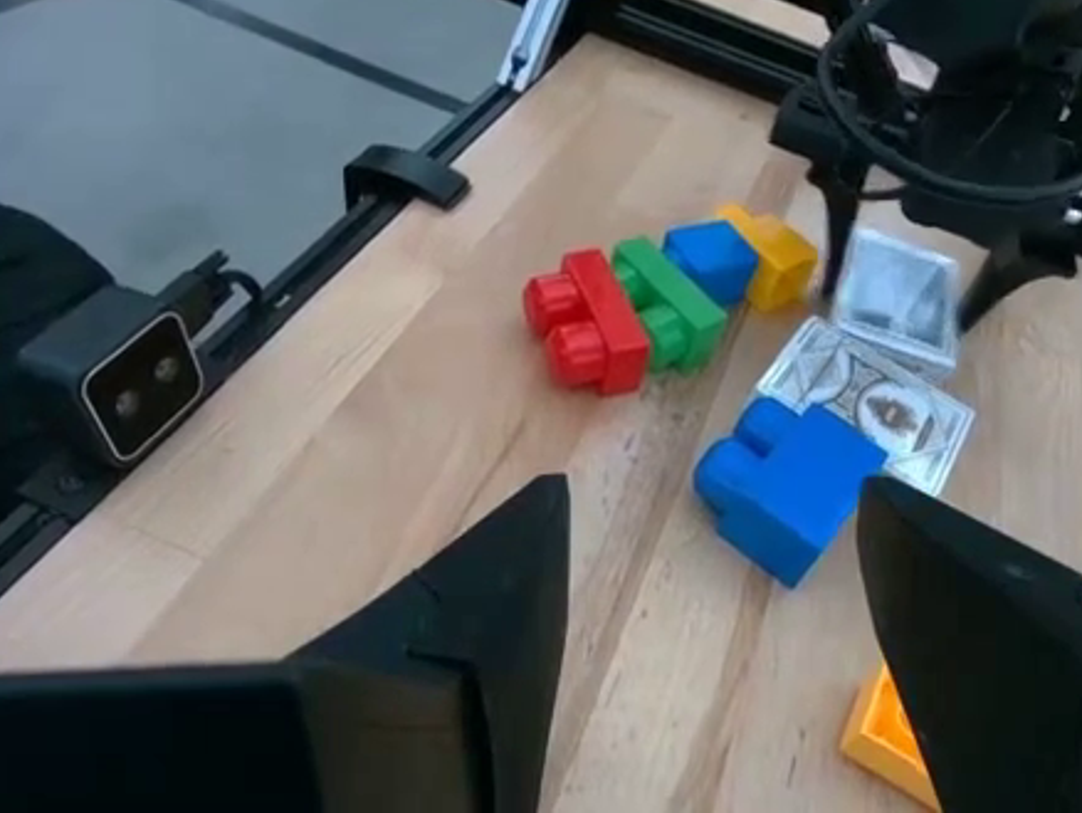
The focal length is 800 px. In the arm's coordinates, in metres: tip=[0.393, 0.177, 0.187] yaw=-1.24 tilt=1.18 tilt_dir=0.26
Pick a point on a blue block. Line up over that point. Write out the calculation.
Blue block: pixel (789, 490)
Where the gripper would land: below the image
Error right in the image ≈ 0.074 m
Error up in the image ≈ 0.126 m
Image right, in the arm's axes = (cos(yaw), sin(yaw)) = (cos(-1.24), sin(-1.24)) = (0.325, -0.946)
Image up, in the arm's axes = (-sin(yaw), cos(yaw)) = (0.946, 0.325)
Move = error right · image right + error up · image up = 0.074 · (0.325, -0.946) + 0.126 · (0.946, 0.325) = (0.143, -0.029) m
Target = tip + move = (0.393, 0.177) + (0.143, -0.029) = (0.536, 0.148) m
Length of the move = √(0.143² + (-0.029)²) = 0.146 m
Already lined up (within 0.02 m)? 0.146 ≥ 0.02, so no
